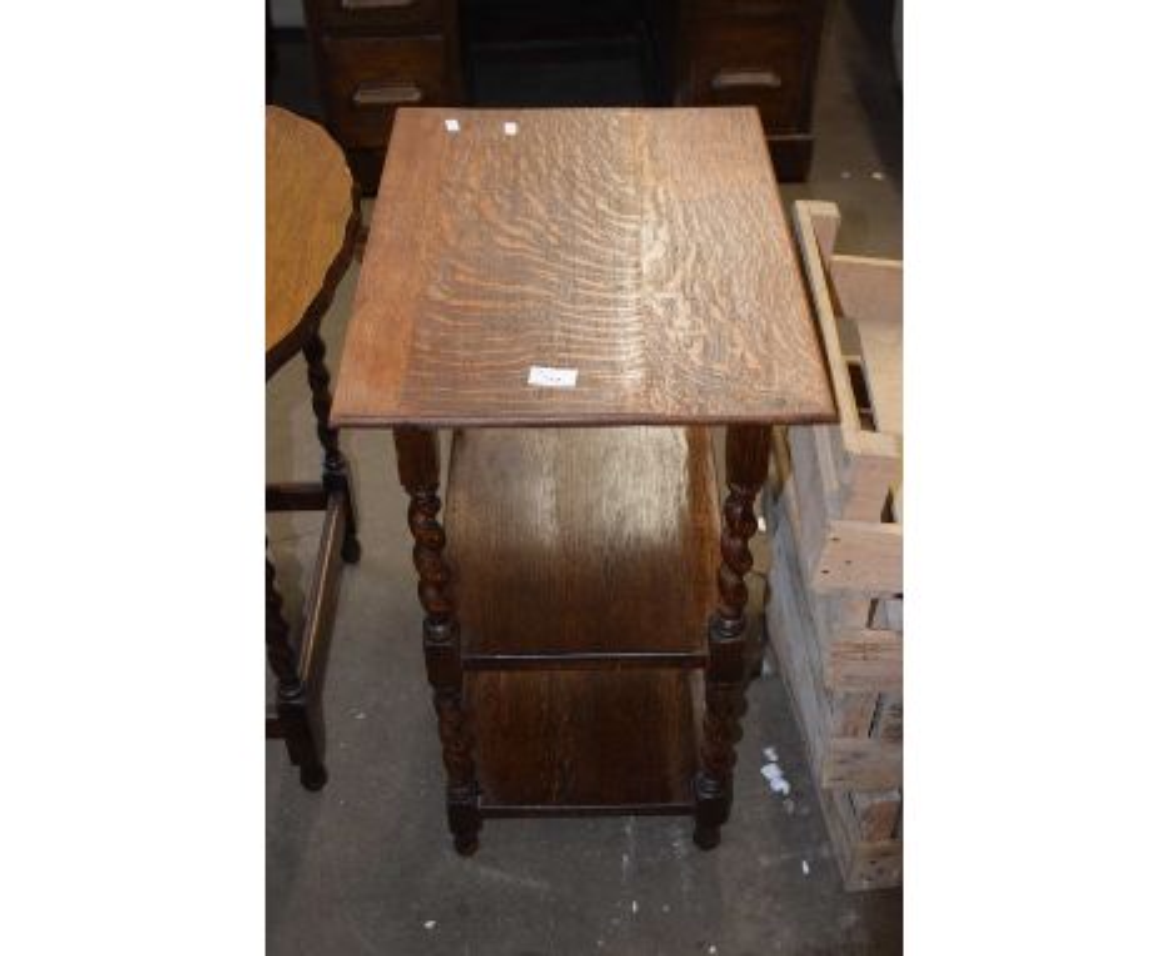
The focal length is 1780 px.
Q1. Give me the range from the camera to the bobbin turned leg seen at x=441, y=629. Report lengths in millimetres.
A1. 1894

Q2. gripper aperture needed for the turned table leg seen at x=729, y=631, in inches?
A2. 1.5

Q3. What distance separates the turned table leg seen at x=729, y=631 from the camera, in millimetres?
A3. 1906

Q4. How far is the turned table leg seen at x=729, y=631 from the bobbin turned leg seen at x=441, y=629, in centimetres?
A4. 30.7

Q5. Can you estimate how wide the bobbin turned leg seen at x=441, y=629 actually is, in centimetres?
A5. 3.2

